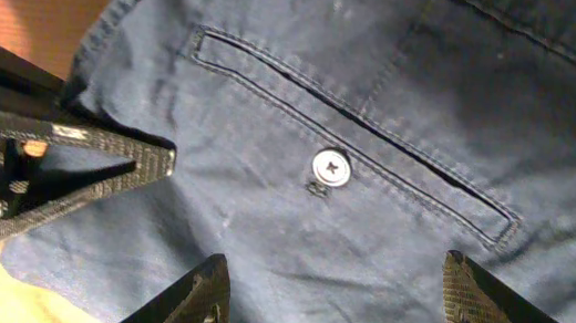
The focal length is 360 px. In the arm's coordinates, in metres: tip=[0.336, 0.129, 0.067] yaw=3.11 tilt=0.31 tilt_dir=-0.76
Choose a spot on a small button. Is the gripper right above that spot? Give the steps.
Small button: at (331, 166)
Where the gripper would land: (369, 194)
Error right in the image ≈ -0.017 m
Error up in the image ≈ 0.011 m
Image right, in the arm's axes = (cos(yaw), sin(yaw)) = (cos(3.11), sin(3.11)) = (-1.000, 0.032)
Image up, in the arm's axes = (-sin(yaw), cos(yaw)) = (-0.032, -1.000)
Move = error right × image right + error up × image up = -0.017 × (-1.000, 0.032) + 0.011 × (-0.032, -1.000) = (0.017, -0.012) m
Target = tip + move = (0.336, 0.129) + (0.017, -0.012) = (0.353, 0.117) m
Length of the move = √(0.017² + (-0.012)²) = 0.021 m
Lined up (within 0.02 m)? 0.021 ≥ 0.02, so no
